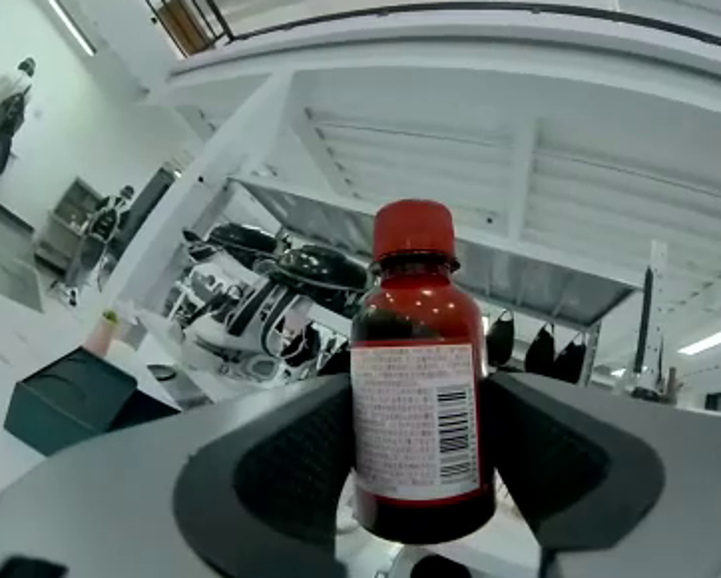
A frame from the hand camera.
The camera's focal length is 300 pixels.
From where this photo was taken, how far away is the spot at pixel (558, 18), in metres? Approximately 0.860 m.
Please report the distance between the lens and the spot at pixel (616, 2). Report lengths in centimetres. Around 131.5 cm.
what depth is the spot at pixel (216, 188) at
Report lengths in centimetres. Approximately 157.1 cm.
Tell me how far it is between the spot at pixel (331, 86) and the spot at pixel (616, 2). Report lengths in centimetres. approx 284.6 cm
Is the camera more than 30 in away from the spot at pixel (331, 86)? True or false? true
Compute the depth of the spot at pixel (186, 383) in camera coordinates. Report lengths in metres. 1.436 m, roughly.
